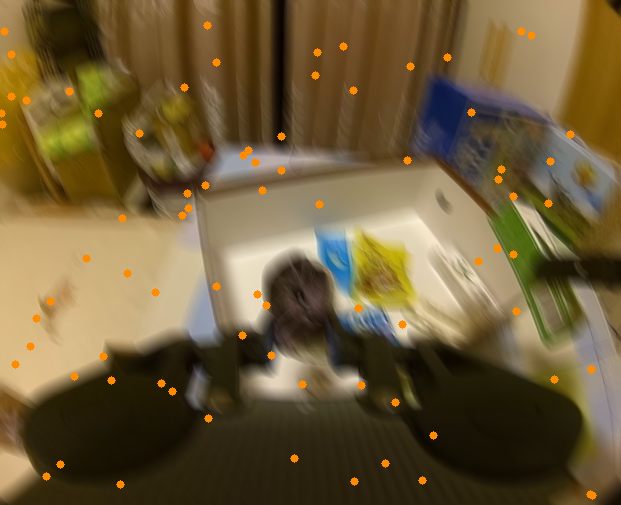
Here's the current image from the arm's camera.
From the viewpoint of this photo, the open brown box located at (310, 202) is 37.5 centimeters away.
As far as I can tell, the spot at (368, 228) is 43.9 centimeters from the camera.
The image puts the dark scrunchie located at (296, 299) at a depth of 14.2 centimeters.
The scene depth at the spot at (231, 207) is 33.5 centimeters.
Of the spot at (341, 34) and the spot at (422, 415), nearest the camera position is the spot at (422, 415).
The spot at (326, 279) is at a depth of 14.3 centimeters.
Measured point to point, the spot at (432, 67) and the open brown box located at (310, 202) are 116.0 centimeters apart.
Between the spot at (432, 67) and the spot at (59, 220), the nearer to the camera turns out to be the spot at (59, 220).
